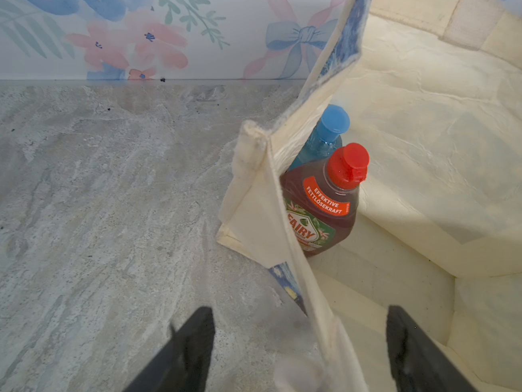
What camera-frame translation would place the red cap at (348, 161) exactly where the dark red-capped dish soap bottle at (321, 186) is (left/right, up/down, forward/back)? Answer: left 1.8cm; down 1.9cm; forward 2.5cm
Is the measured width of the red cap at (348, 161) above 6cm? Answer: no
